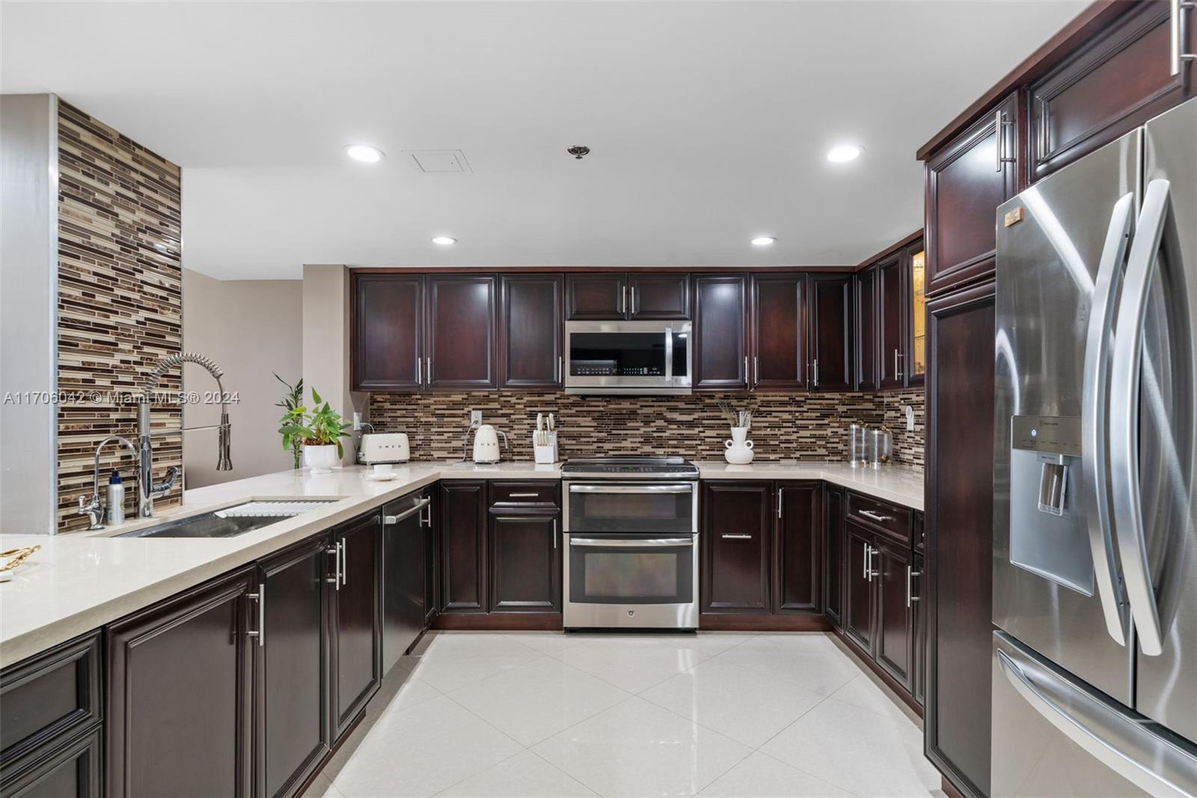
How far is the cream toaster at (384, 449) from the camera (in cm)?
374.2
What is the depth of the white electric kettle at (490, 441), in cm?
378.9
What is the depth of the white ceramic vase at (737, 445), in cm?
378.1
